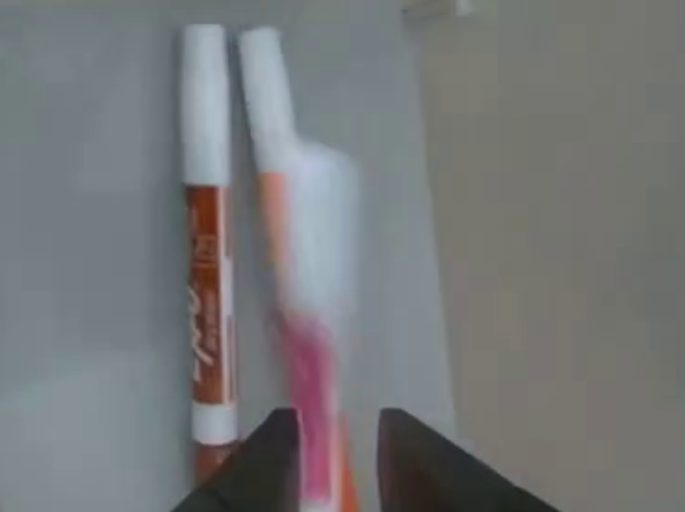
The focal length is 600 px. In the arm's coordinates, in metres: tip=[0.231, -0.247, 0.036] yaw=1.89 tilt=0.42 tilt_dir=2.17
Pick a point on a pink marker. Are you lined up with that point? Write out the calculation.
Pink marker: pixel (318, 347)
Going straight down, the gripper lands at: (247, 360)
Error right in the picture ≈ 0.018 m
Error up in the picture ≈ 0.003 m
Picture right, in the arm's axes = (cos(yaw), sin(yaw)) = (cos(1.89), sin(1.89)) = (-0.314, 0.949)
Picture up, in the arm's axes = (-sin(yaw), cos(yaw)) = (-0.949, -0.314)
Move = error right × picture right + error up × picture up = 0.018 × (-0.314, 0.949) + 0.003 × (-0.949, -0.314) = (-0.008, 0.016) m
Goal = tip + move = (0.231, -0.247) + (-0.008, 0.016) = (0.223, -0.231) m
Length of the move = √((-0.008)² + 0.016²) = 0.018 m
Lined up (within 0.02 m)? 0.018 < 0.02, so yes
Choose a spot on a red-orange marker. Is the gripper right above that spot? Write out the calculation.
Red-orange marker: pixel (205, 236)
Going straight down, the gripper lands at: (247, 360)
Error right in the picture ≈ -0.012 m
Error up in the picture ≈ 0.033 m
Picture right, in the arm's axes = (cos(yaw), sin(yaw)) = (cos(1.89), sin(1.89)) = (-0.314, 0.949)
Picture up, in the arm's axes = (-sin(yaw), cos(yaw)) = (-0.949, -0.314)
Move = error right × picture right + error up × picture up = -0.012 × (-0.314, 0.949) + 0.033 × (-0.949, -0.314) = (-0.028, -0.022) m
Goal = tip + move = (0.231, -0.247) + (-0.028, -0.022) = (0.203, -0.269) m
Length of the move = √((-0.028)² + (-0.022)²) = 0.036 m
Lined up (within 0.02 m)? 0.036 ≥ 0.02, so no
